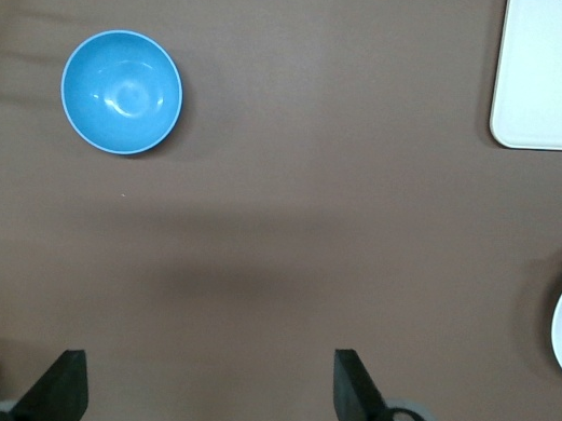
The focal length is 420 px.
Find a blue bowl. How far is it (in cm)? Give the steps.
Pixel: (121, 86)
Endpoints: (121, 30), (121, 153)
Apparent span = 153 − 30 = 123 px
True span ≈ 13.6 cm
Distance from the camera = focal length × true span ÷ apparent span = 420 × 13.6 ÷ 123 = 46.4 cm
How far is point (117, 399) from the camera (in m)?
0.59
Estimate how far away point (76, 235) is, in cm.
54.5
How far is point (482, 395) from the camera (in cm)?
59.0
